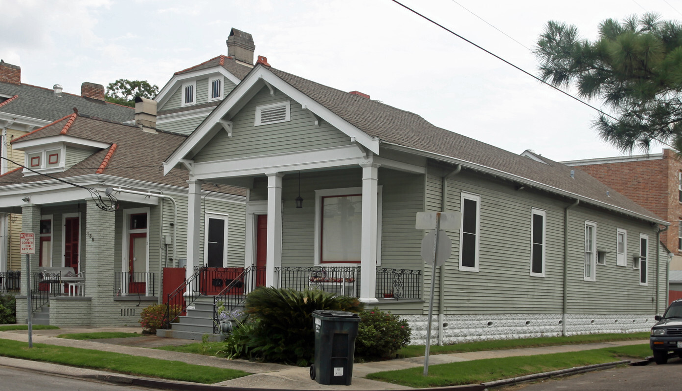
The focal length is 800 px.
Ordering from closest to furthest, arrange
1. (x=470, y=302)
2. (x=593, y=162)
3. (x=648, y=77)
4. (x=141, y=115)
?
(x=648, y=77) → (x=470, y=302) → (x=141, y=115) → (x=593, y=162)

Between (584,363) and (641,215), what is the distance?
1375 centimetres

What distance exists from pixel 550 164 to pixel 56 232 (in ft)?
63.0

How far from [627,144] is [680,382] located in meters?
5.48

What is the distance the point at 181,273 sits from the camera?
76.7 feet

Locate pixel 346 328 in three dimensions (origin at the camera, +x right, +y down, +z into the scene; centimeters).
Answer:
(9, 221, 1332)

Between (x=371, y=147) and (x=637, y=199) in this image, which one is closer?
(x=371, y=147)

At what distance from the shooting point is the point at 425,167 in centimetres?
1874

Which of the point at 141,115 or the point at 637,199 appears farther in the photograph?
the point at 637,199

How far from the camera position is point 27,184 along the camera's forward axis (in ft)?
84.4

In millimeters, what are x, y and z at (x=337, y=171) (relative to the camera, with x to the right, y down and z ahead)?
(-94, -603, 19974)

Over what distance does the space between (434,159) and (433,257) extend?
4877 millimetres

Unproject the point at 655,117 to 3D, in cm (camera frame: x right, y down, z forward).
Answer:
(461, -114, 1188)

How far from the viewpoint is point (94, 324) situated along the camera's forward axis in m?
24.2

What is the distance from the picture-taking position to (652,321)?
33156mm

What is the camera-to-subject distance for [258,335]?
1552cm

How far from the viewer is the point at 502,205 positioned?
2185 centimetres

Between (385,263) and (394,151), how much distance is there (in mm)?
2979

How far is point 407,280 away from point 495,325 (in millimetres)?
4201

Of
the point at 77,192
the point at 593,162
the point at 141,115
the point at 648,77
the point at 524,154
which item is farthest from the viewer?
the point at 593,162

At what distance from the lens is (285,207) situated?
69.2 ft

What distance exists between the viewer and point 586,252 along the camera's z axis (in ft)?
88.0

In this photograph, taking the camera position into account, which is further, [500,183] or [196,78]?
[196,78]
